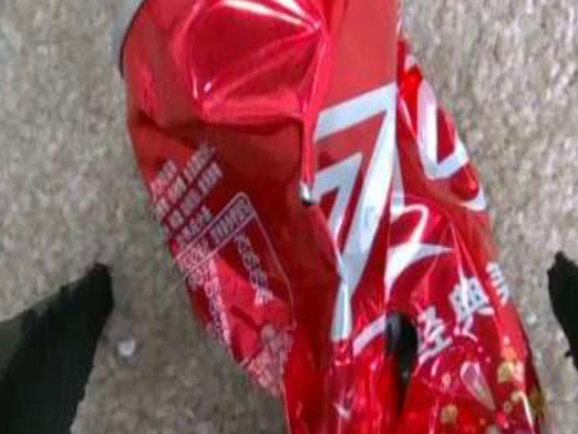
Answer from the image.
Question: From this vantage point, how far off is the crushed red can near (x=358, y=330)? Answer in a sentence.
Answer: The camera sees the crushed red can near (x=358, y=330) at a depth of 8.4 cm.

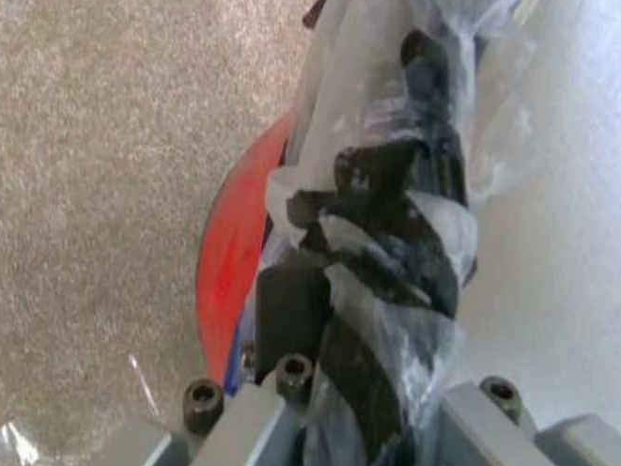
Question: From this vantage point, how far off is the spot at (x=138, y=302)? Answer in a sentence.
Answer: The camera sees the spot at (x=138, y=302) at a depth of 36.8 cm.

